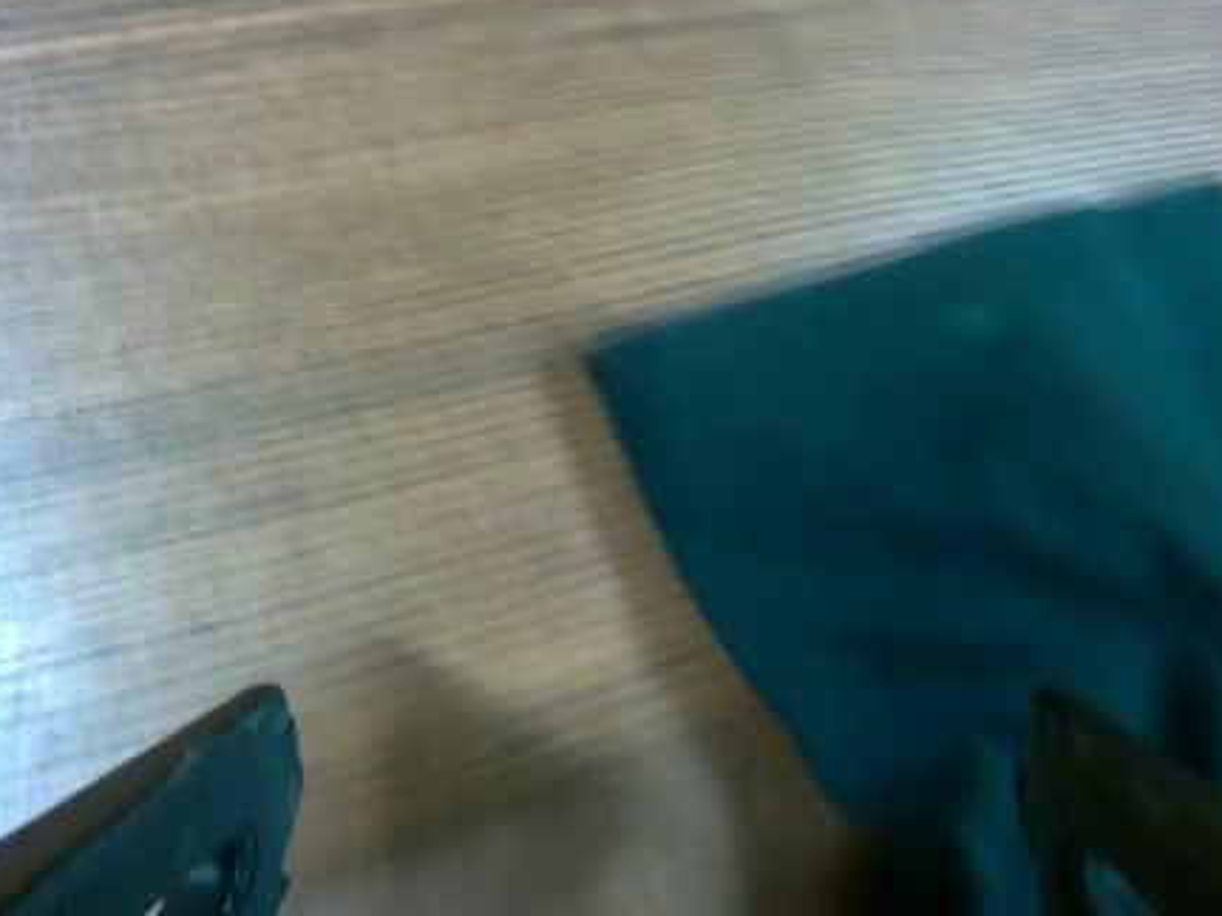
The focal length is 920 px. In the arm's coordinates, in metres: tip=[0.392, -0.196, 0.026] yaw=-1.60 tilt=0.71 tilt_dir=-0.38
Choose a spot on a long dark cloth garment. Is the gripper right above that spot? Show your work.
Long dark cloth garment: at (1016, 472)
Spot straight below the gripper: (593, 700)
Offset right in the picture ≈ 0.069 m
Offset up in the picture ≈ 0.034 m
Picture right, in the arm's axes = (cos(yaw), sin(yaw)) = (cos(-1.60), sin(-1.60)) = (-0.029, -1.000)
Picture up, in the arm's axes = (-sin(yaw), cos(yaw)) = (1.000, -0.029)
Move = offset right × picture right + offset up × picture up = 0.069 × (-0.029, -1.000) + 0.034 × (1.000, -0.029) = (0.032, -0.070) m
New position = tip + move = (0.392, -0.196) + (0.032, -0.070) = (0.424, -0.266) m
Distance to move = √(0.032² + (-0.070)²) = 0.077 m
Lined up (within 0.02 m)? 0.077 ≥ 0.02, so no
